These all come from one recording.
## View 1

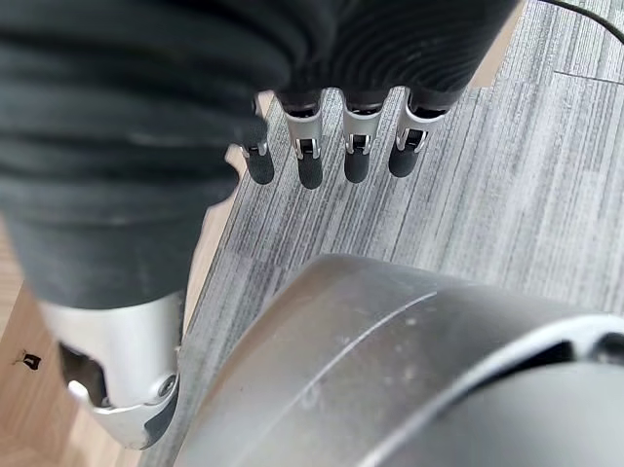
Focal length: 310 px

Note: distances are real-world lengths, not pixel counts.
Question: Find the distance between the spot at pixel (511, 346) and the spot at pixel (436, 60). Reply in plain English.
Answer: 7.9 centimetres

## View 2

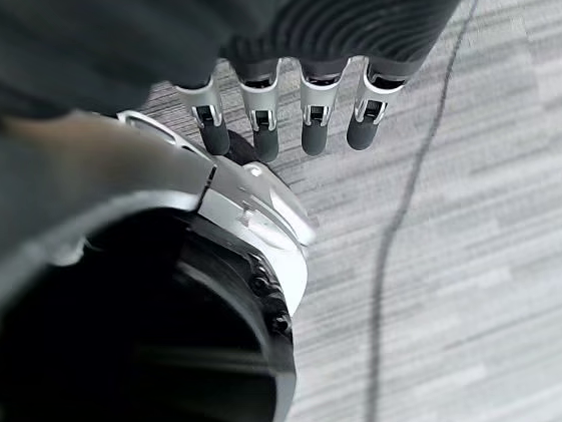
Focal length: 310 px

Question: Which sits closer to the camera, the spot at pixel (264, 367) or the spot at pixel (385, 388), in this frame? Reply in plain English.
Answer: The spot at pixel (264, 367) is nearer.

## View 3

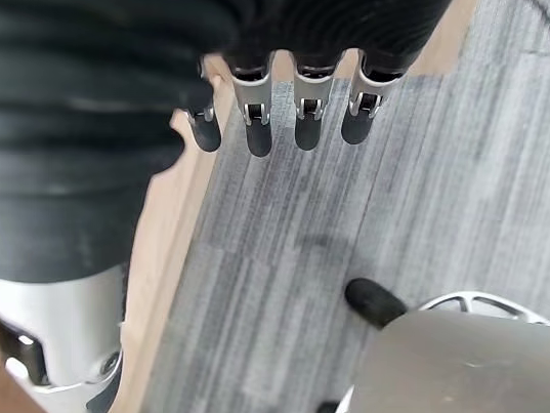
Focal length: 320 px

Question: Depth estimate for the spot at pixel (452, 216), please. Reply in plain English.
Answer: It's 59.5 centimetres away.

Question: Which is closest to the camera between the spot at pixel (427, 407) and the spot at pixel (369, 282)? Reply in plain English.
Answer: It's the spot at pixel (427, 407).

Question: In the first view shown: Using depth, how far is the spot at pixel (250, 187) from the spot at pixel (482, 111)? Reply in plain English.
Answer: I'd say 46.1 centimetres.

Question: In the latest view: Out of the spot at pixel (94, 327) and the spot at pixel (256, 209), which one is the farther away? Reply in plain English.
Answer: It would be the spot at pixel (256, 209).

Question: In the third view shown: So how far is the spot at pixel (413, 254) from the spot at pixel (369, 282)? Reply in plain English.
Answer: Around 9.1 centimetres, point to point.

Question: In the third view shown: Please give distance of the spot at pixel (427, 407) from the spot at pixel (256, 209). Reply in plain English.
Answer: About 55.5 centimetres.

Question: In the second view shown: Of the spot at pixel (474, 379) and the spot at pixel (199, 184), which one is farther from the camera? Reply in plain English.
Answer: The spot at pixel (474, 379) is more distant.

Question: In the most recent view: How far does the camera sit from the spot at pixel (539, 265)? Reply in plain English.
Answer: Its depth is about 55.8 centimetres.

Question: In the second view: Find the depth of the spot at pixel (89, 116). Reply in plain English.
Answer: The camera is 8.0 centimetres from the spot at pixel (89, 116).

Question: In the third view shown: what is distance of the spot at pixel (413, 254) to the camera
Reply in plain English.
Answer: Estimated at 59.9 centimetres.

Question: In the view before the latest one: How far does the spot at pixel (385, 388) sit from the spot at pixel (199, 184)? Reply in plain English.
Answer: About 74.3 centimetres.

